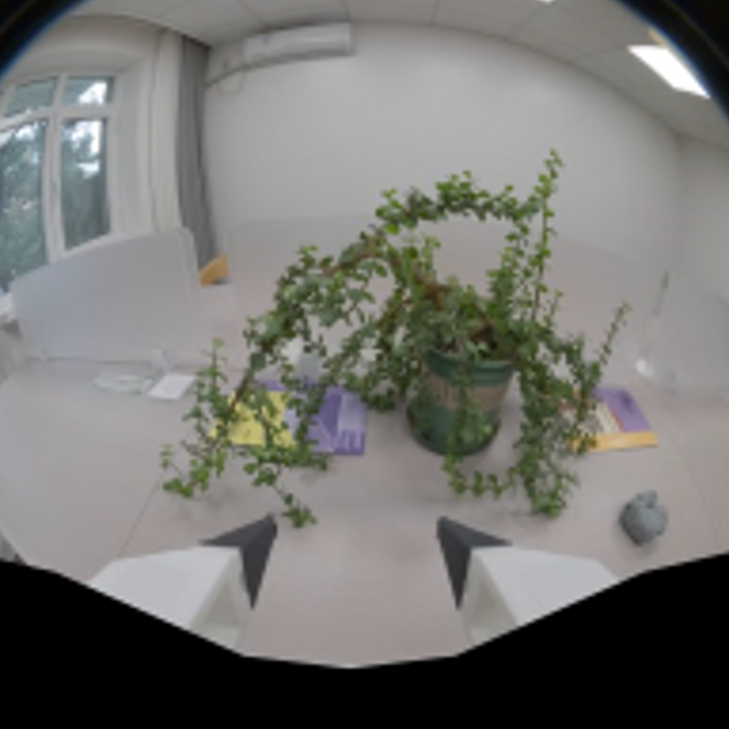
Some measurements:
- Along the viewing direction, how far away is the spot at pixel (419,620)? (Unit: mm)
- Estimated at 266 millimeters.
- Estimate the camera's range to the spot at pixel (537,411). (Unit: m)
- 0.371 meters.
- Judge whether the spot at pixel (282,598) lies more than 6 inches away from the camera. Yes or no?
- yes
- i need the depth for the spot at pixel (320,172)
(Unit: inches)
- I'd say 72.5 inches.
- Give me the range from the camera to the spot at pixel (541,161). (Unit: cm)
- It's about 159.7 centimeters away.
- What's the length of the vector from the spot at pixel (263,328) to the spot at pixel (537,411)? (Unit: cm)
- Estimated: 34.8 centimeters.
